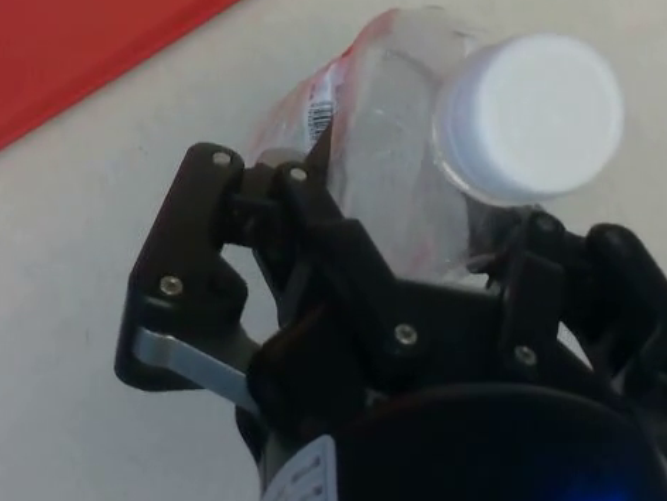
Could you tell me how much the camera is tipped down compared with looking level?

Approx. 59°.

